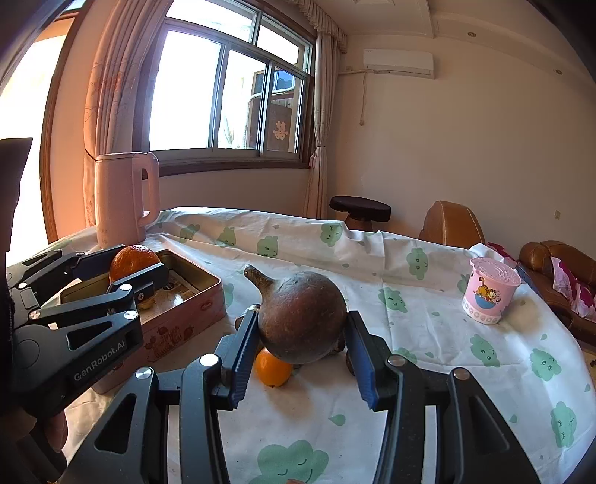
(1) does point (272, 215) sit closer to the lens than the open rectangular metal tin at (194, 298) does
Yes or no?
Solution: no
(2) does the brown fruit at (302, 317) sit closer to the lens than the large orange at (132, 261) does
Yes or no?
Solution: yes
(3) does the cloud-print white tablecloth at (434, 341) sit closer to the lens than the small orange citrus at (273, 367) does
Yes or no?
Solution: no
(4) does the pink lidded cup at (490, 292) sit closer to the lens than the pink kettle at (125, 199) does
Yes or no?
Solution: yes
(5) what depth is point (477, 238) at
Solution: about 98.6 cm
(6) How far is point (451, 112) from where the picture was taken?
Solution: about 160.6 cm
